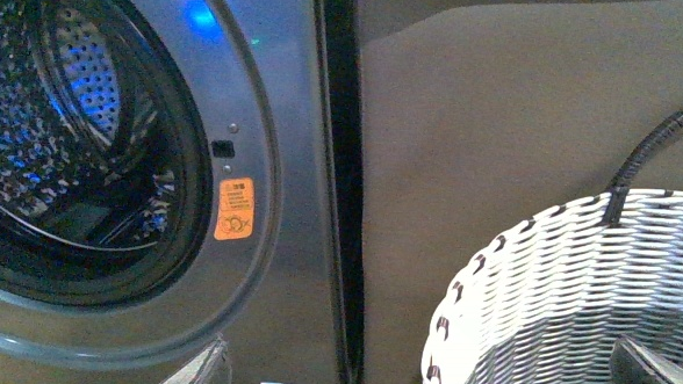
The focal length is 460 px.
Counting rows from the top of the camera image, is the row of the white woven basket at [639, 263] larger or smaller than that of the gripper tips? Smaller
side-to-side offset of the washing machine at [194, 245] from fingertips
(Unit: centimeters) Left: 17.8 cm
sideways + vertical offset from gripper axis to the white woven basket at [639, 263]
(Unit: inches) Right: 9.2 in, down: 6.0 in
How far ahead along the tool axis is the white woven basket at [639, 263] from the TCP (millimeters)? 278 mm
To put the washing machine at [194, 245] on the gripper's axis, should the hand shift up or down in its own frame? Down
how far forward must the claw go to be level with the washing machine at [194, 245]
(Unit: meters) 0.305 m
